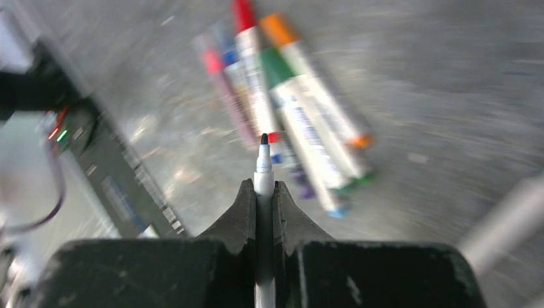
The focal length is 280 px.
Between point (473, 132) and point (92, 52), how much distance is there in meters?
0.429

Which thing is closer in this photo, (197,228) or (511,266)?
(511,266)

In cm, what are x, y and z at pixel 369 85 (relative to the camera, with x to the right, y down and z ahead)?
(6.6, -4.7, 19.2)

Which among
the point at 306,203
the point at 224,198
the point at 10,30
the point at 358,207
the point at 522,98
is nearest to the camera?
the point at 522,98

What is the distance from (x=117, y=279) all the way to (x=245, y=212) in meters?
0.068

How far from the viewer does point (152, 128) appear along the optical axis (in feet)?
1.052

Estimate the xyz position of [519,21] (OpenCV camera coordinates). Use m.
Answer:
(0.131, -0.070, 0.149)

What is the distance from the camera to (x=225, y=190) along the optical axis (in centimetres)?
27.3

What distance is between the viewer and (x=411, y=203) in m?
0.187

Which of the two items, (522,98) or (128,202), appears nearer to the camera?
(522,98)

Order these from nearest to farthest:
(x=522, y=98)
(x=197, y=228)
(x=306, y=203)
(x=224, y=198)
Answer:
1. (x=522, y=98)
2. (x=306, y=203)
3. (x=224, y=198)
4. (x=197, y=228)

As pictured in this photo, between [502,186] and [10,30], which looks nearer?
[502,186]

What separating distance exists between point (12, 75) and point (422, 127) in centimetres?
47.4

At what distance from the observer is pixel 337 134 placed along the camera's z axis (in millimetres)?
198

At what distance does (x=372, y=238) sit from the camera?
0.667 ft

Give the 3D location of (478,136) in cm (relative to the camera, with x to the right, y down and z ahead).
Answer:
(12.1, -1.0, 16.4)

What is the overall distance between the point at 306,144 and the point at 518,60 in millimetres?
129

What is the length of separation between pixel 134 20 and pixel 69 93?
17.2cm

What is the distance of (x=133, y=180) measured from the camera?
0.352 m

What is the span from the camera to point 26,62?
47.2cm

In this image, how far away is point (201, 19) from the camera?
26.3 centimetres

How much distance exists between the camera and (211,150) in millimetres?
276

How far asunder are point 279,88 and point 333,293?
0.191 metres
